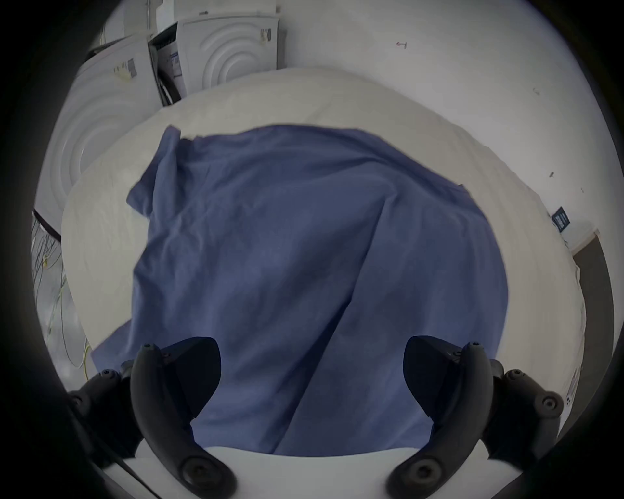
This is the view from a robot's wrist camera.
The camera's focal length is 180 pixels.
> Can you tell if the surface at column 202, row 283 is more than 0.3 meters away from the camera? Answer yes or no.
no
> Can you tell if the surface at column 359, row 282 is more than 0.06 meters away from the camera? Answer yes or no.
yes
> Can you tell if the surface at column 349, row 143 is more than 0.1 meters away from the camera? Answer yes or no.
yes
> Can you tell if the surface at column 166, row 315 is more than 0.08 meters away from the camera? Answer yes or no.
yes
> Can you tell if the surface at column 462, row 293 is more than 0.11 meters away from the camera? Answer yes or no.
yes
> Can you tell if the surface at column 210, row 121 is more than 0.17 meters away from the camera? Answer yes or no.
yes
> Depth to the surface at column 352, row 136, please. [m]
0.252 meters
